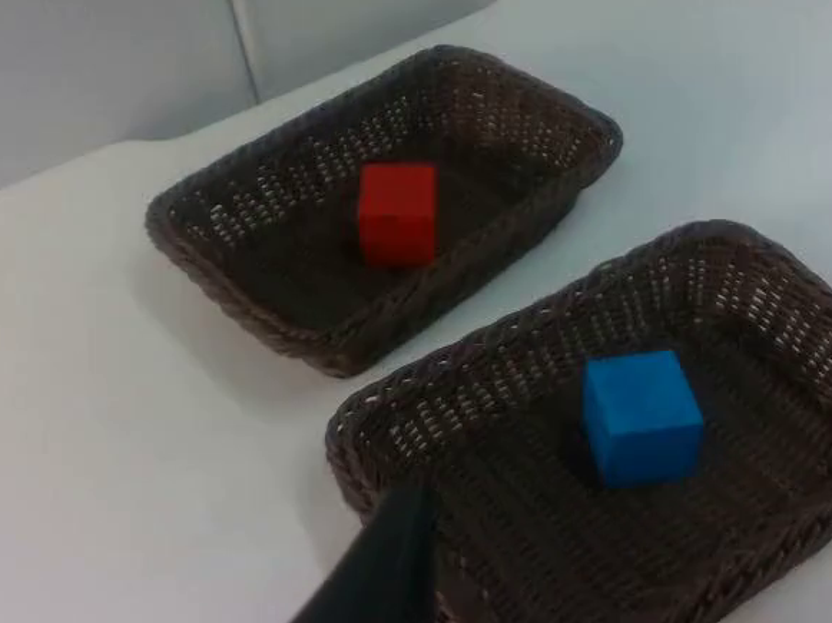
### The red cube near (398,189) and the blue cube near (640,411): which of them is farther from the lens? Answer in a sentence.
Between the blue cube near (640,411) and the red cube near (398,189), the one that lies farther from the camera is the red cube.

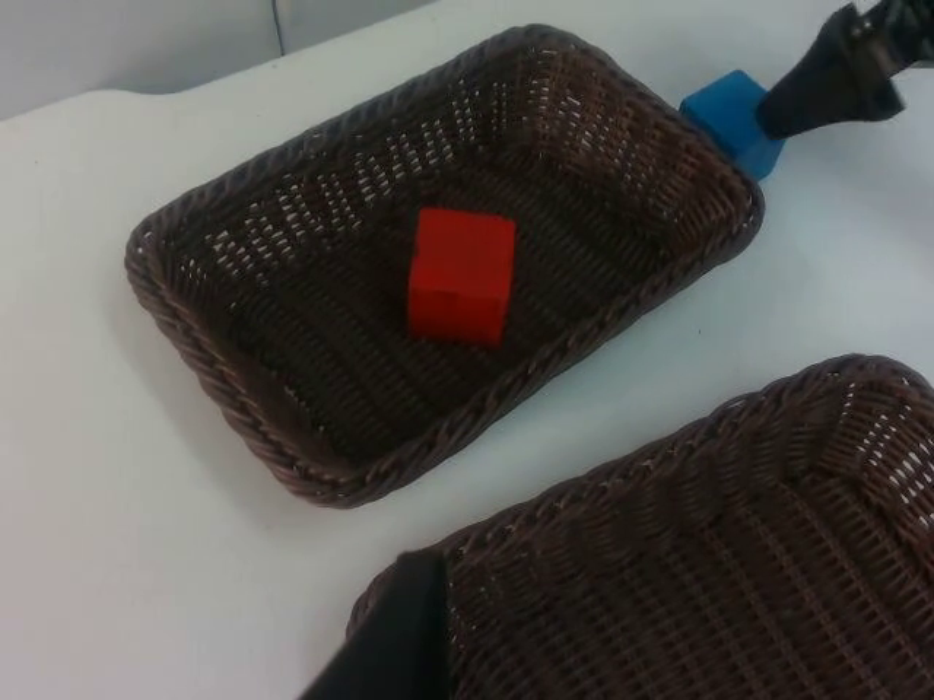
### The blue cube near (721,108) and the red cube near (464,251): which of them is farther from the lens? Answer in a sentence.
Between the red cube near (464,251) and the blue cube near (721,108), the one that lies farther from the camera is the blue cube.

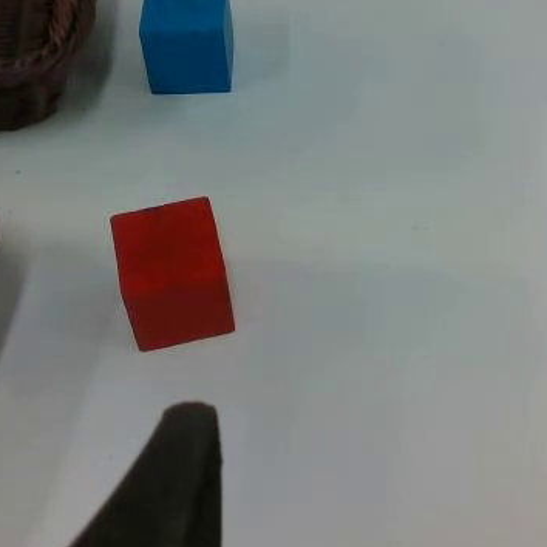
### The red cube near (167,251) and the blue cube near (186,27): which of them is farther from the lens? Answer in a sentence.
Between the blue cube near (186,27) and the red cube near (167,251), the one that lies farther from the camera is the blue cube.

